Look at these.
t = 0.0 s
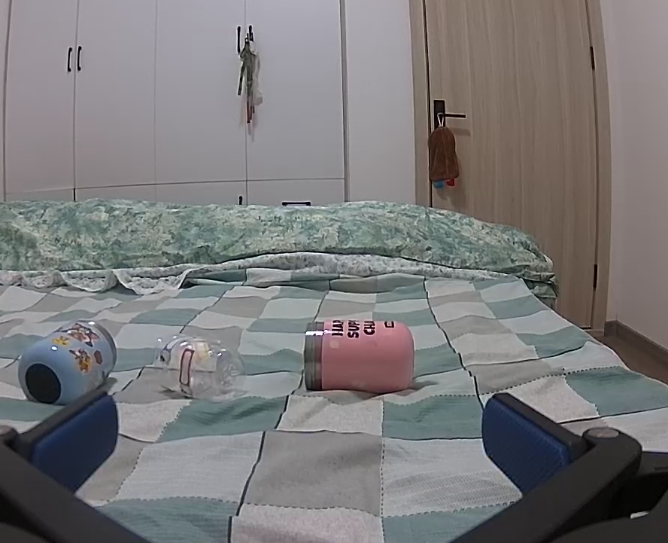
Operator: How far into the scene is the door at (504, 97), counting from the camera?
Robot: approx. 7.4 ft
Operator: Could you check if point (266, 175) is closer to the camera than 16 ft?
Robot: yep
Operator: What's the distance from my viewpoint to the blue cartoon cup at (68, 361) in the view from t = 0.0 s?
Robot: approx. 1.7 ft
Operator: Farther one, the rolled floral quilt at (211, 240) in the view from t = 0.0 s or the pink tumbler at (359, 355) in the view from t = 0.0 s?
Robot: the rolled floral quilt
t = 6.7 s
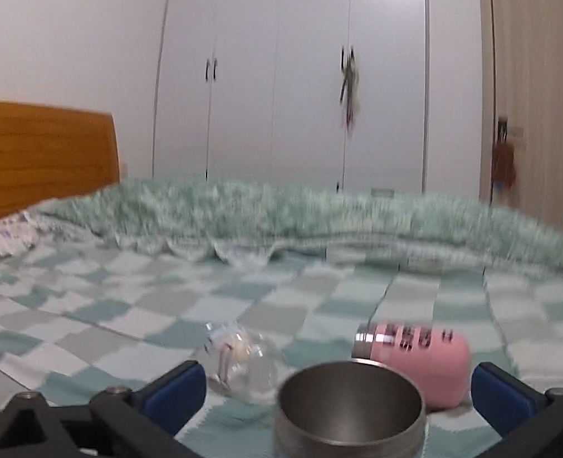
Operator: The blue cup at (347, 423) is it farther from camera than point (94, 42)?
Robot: nope
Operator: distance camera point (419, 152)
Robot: approx. 6.6 ft
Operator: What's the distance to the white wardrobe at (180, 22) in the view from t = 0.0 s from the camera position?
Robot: approx. 7.4 ft
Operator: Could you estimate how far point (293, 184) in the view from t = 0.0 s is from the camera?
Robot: approx. 7.7 ft
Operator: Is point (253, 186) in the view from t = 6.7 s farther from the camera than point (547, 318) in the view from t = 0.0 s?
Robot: yep
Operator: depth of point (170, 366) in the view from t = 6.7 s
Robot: approx. 1.5 ft
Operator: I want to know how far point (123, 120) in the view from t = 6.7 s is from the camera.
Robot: approx. 7.5 ft
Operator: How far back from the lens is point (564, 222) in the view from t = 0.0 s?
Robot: approx. 7.6 ft
